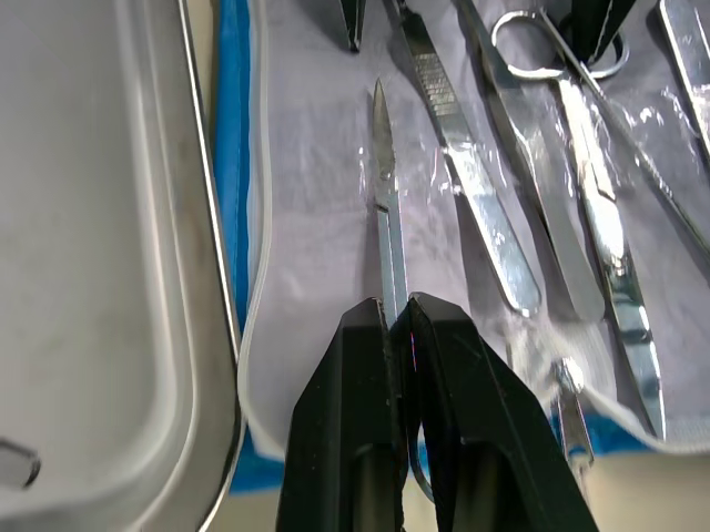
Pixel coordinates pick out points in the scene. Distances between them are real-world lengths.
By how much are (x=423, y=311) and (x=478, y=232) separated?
0.149 ft

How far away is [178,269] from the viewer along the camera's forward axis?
4.61 inches

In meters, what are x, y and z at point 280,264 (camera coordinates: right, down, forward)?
(-0.020, -0.001, 0.112)

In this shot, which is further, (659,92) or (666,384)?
(659,92)

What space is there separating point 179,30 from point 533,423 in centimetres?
14.1

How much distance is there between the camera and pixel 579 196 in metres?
0.13

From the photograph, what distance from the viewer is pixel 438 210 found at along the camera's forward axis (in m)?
0.12

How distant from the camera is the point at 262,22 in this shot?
13.8 cm

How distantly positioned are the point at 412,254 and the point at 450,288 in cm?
1.4

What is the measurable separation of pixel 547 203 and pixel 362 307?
0.07 m

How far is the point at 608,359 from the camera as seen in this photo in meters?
0.11

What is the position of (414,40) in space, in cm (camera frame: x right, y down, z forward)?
(1.8, -7.1, 13.6)

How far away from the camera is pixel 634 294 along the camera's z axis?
0.382 feet

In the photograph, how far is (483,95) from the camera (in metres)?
0.14

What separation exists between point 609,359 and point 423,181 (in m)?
0.07

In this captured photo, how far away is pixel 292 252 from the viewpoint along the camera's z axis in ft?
0.37

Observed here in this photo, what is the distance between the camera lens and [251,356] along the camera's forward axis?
0.11 m

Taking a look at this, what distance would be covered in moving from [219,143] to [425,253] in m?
0.07

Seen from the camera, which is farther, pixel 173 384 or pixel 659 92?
pixel 659 92

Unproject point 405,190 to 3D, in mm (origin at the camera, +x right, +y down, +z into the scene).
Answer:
(13, -22, 122)
